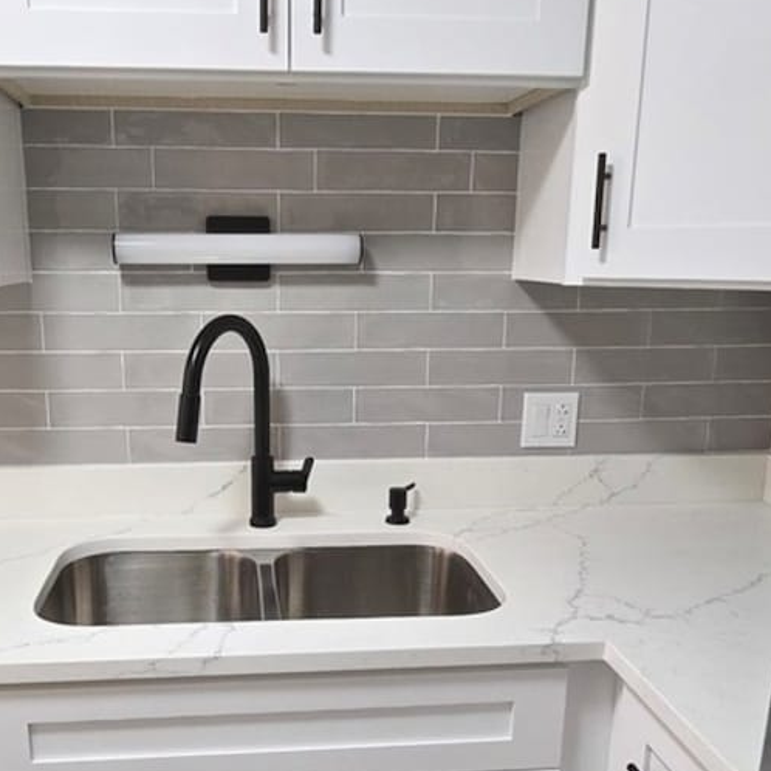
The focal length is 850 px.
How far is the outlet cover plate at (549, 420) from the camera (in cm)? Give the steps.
Edges: (520, 420), (578, 420)
Actual span ≈ 11.7 cm
Apparent span = 578 − 520 = 58 px
Distance from the camera = focal length × actual span / apparent span = 850 × 11.7 / 58 = 171.5 cm
